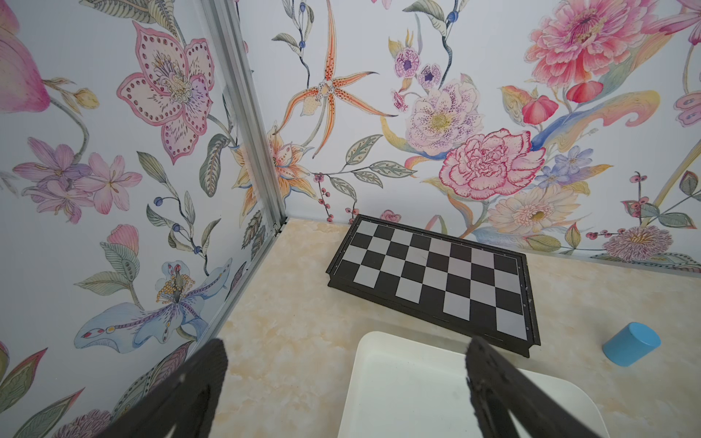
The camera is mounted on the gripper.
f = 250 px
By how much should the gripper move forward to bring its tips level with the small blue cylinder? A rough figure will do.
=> approximately 14 centimeters
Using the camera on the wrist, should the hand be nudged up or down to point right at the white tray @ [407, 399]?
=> down
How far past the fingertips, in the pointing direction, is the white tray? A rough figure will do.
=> approximately 12 centimeters
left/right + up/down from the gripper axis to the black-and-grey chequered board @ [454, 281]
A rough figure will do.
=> right: 17 centimeters, then down: 18 centimeters
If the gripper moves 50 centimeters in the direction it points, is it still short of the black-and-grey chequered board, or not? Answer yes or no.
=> no
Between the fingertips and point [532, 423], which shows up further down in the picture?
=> point [532, 423]
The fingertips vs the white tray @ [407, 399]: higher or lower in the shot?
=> higher
